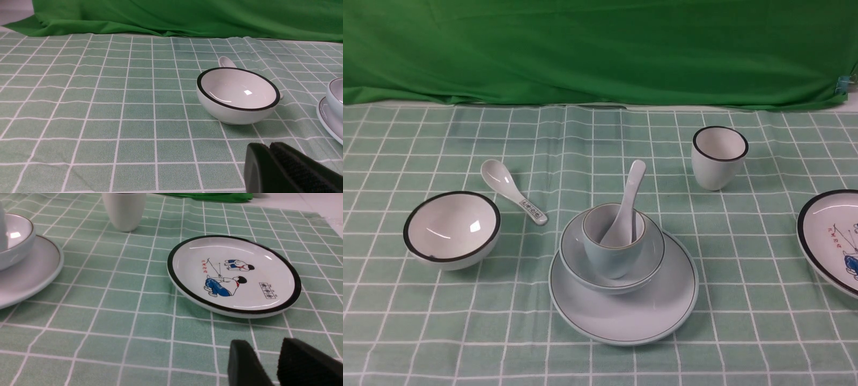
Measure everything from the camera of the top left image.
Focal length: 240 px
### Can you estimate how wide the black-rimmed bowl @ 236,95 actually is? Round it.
11 cm.

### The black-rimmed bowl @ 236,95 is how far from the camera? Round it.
38 cm.

